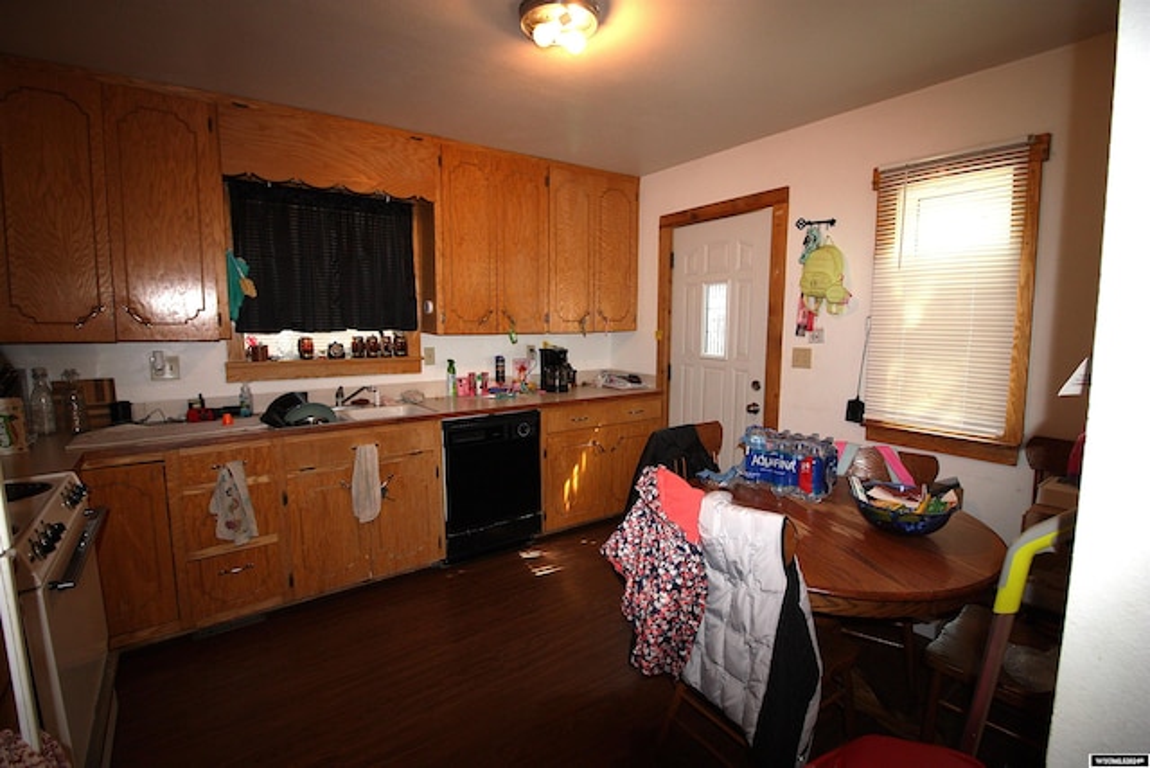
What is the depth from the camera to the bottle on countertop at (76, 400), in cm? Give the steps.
Opposite edges: (72, 368), (78, 434)
True size across the view ≈ 31.1 cm
Apparent size = √((78 − 72)² + (434 − 368)²) = 66 px
Focal length ≈ 510 px
Depth = focal length × true size ÷ apparent size = 510 × 31.1 ÷ 66 = 240.3 cm
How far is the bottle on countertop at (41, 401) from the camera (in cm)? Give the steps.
Opposite edges: (37, 366), (45, 435)
True size across the view ≈ 31.6 cm
Apparent size = √((45 − 37)² + (435 − 366)²) = 69 px
Depth = focal length × true size ÷ apparent size = 510 × 31.6 ÷ 69 = 233.6 cm
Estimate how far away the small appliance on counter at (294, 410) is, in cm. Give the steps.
Opposite edges: (260, 418), (335, 412)
True size across the view ≈ 38.9 cm
Apparent size = √((335 − 260)² + (418 − 412)²) = 75 px
Depth = focal length × true size ÷ apparent size = 510 × 38.9 ÷ 75 = 264.5 cm
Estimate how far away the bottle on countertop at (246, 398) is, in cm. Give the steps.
Opposite edges: (245, 383), (247, 416)
True size across the view ≈ 18.6 cm
Apparent size = √((247 − 245)² + (416 − 383)²) = 33 px
Depth = focal length × true size ÷ apparent size = 510 × 18.6 ÷ 33 = 287.5 cm
